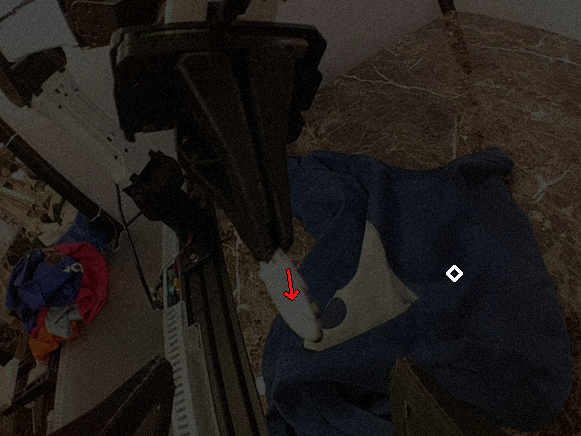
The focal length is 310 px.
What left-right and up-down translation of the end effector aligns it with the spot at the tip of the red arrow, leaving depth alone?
right: 0.3 centimetres, up: 1.7 centimetres
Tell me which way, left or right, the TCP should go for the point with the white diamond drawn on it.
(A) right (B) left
(A)
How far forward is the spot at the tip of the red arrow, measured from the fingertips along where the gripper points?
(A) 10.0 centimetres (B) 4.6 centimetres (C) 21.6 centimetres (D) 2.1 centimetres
(D)
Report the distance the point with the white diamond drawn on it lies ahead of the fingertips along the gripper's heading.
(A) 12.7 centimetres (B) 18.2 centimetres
(A)
